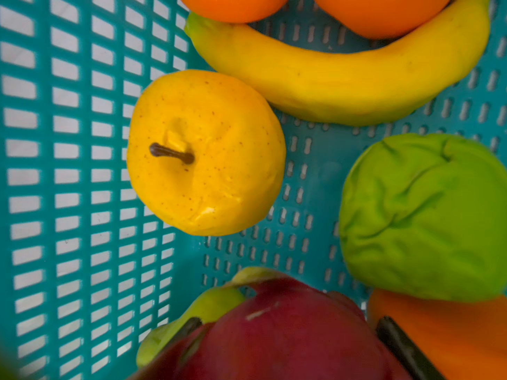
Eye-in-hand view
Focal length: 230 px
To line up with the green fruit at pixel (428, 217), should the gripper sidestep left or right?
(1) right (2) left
(1) right

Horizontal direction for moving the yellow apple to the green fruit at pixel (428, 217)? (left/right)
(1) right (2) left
(1) right

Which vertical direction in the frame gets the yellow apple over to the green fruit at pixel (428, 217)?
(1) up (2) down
(2) down

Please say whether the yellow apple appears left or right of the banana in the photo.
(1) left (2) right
(1) left

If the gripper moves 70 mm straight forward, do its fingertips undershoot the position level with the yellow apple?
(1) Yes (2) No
(2) No

